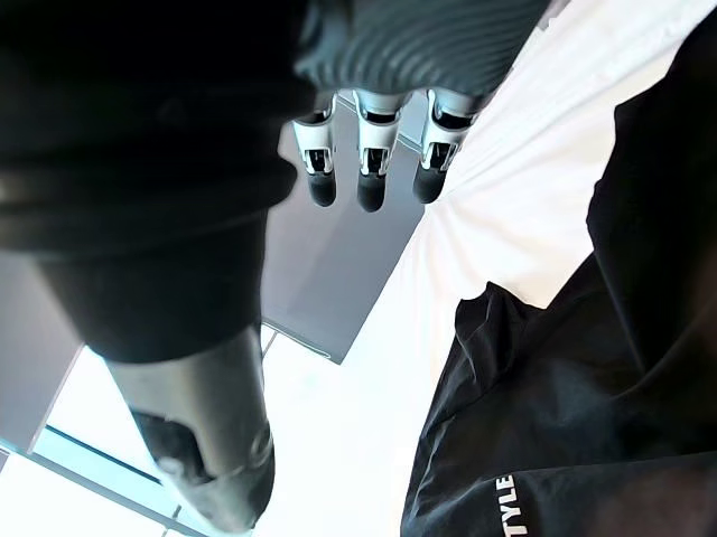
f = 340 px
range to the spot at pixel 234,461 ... 8.1 cm
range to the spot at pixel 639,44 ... 32.7 cm
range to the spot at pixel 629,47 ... 34.0 cm
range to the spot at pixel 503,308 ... 36.4 cm
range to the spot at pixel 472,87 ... 7.9 cm
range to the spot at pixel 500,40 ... 6.9 cm
